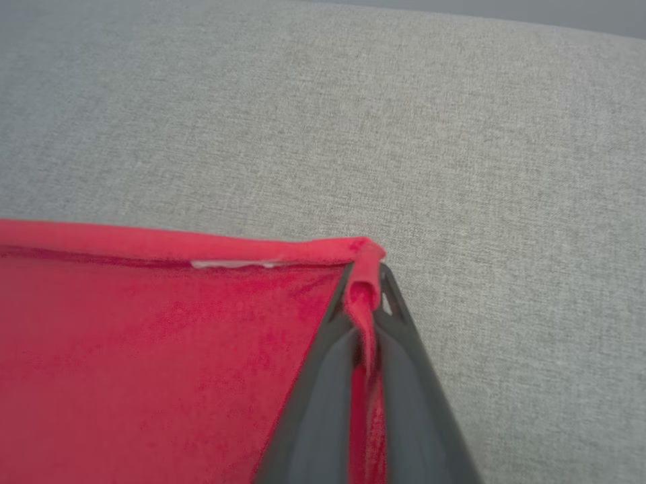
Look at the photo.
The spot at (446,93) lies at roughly 19 cm from the camera.
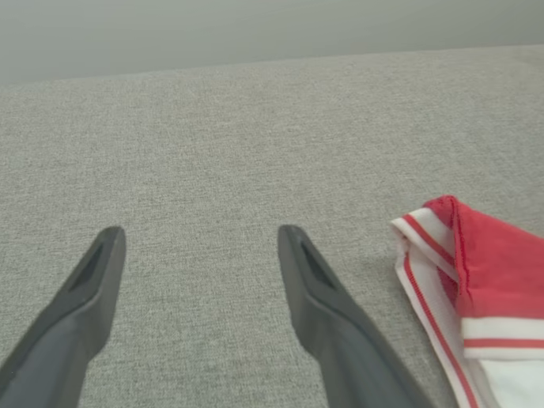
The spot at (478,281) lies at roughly 20 cm from the camera.
